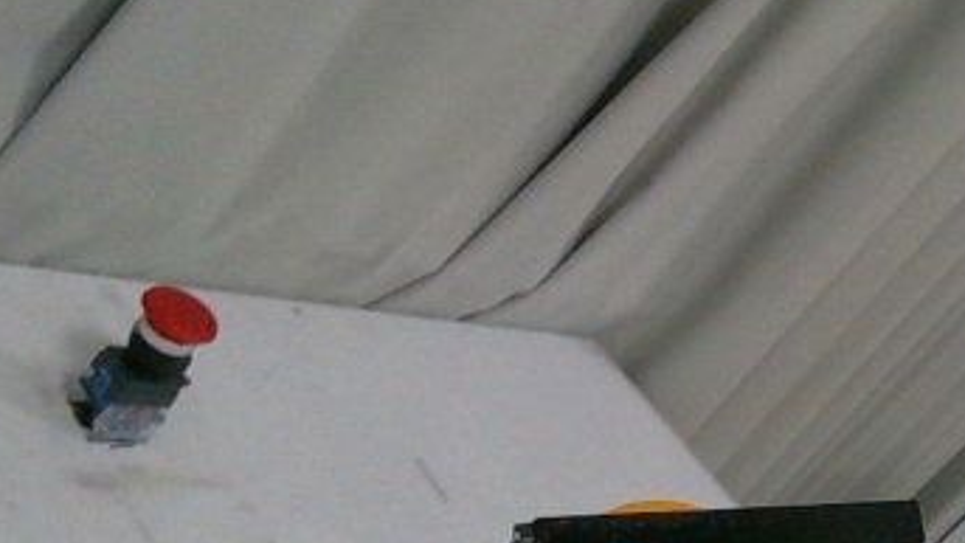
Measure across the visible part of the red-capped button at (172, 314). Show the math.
Physical size ≈ 3.7 cm
Edges: (142, 299), (215, 336)
Size in pixels = √((215 - 142)² + (336 - 299)²) = 82 px
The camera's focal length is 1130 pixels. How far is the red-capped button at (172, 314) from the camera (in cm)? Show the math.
Distance = focal length · physical size / size in pixels = 1130 · 3.7 / 82 = 51.0 cm
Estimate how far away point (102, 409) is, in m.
0.525
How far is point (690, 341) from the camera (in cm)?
112.3
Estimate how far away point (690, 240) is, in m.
0.998
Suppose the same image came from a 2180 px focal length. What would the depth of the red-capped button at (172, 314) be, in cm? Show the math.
Distance = focal length · physical size / size in pixels = 2180 · 3.7 / 82 = 98.4 cm
